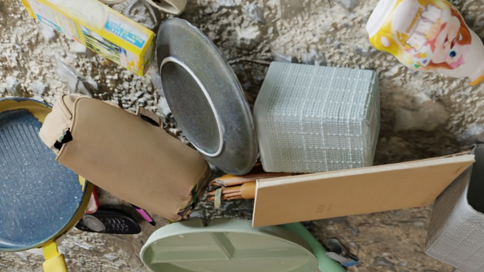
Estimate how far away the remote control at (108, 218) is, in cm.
96.8
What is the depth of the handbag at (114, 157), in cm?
72.8
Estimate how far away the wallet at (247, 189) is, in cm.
70.5
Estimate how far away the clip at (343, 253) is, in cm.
85.3
